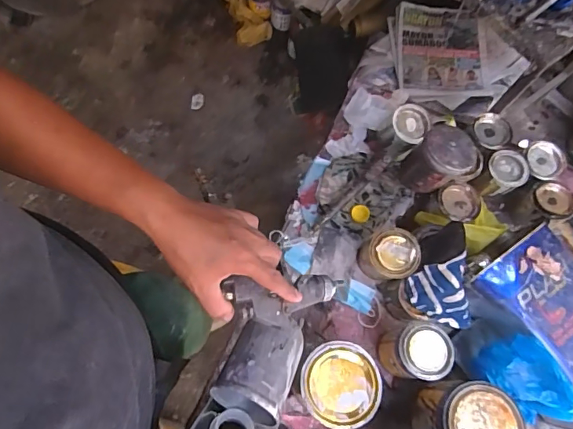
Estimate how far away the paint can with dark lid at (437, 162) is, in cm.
71.2
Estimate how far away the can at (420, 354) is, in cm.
65.3
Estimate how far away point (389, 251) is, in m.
0.67
